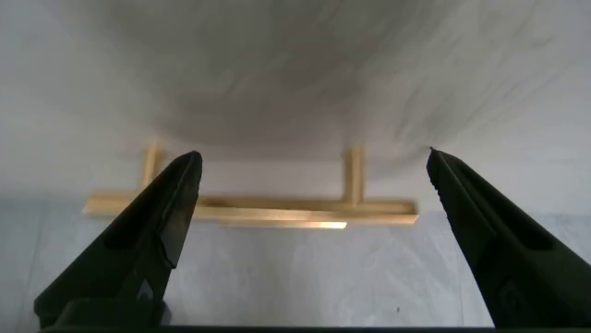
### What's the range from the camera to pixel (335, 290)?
around 49.2 cm

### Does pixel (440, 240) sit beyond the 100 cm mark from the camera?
no

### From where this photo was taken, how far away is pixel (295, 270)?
around 49.8 cm

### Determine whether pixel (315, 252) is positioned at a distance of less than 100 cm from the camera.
yes

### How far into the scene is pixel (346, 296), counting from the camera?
around 49.0 cm

